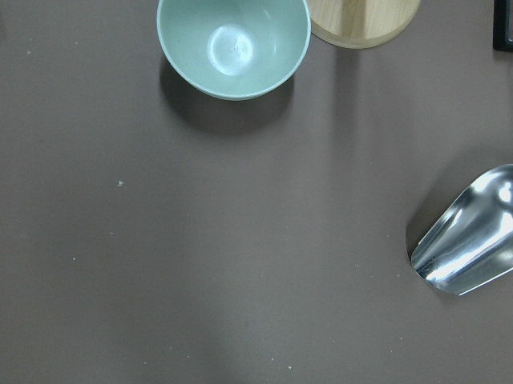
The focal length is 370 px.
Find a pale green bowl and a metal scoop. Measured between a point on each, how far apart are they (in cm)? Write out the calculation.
Pale green bowl: at (236, 48), depth: about 37.0 cm
Metal scoop: at (466, 251), depth: about 37.5 cm
Difference across the image: about 31.0 cm
Depth difference = 37.5 - 37.0 = 0.5 cm
Distance = sqrt(difference across the image^2 + depth difference^2) = sqrt(31.0^2 + 0.5^2) = 31.0 cm
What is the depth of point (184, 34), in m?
0.35
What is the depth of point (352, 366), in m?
0.37
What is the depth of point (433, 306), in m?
0.38
